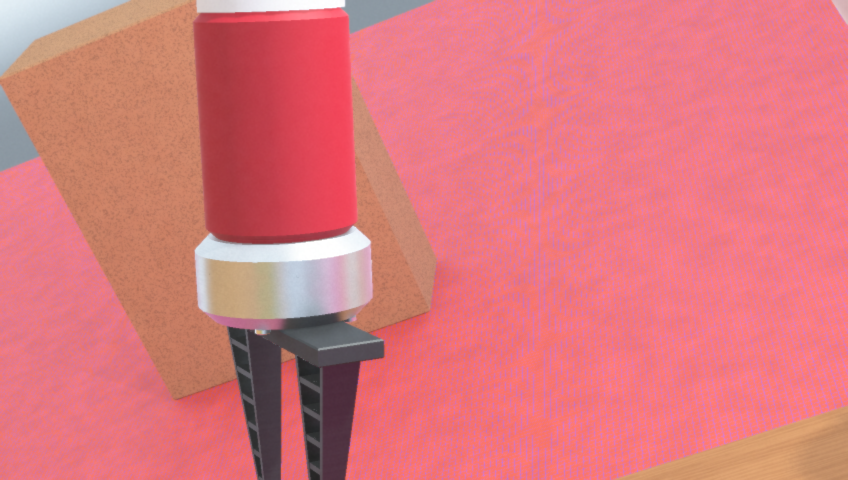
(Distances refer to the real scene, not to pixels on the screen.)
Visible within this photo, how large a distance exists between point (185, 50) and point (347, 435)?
2.552 metres

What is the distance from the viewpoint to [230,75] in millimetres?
499

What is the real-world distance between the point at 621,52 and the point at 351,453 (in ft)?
5.483

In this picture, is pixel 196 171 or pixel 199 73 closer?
pixel 199 73

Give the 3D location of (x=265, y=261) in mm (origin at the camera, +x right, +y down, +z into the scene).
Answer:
(-49, 7, 503)

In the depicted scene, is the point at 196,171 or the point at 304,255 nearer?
the point at 304,255

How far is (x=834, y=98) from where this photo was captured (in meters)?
3.306

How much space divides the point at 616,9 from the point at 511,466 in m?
2.170

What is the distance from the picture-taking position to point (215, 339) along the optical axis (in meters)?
3.243

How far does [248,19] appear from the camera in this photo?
1.624 ft

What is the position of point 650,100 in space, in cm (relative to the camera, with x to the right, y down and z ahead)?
(51.9, -31.9, 372.3)

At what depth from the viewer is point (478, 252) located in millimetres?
3352

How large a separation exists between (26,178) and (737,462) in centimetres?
464.1

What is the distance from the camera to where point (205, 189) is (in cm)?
51.8

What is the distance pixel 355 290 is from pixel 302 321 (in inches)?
0.81

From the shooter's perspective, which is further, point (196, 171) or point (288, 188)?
point (196, 171)

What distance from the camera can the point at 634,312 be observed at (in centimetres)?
283.9

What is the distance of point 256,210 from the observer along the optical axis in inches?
19.86

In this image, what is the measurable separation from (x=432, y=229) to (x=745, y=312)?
103.4 centimetres

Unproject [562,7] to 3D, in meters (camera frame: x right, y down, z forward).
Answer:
(0.398, -0.668, 4.672)

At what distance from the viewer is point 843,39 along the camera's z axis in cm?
357.1
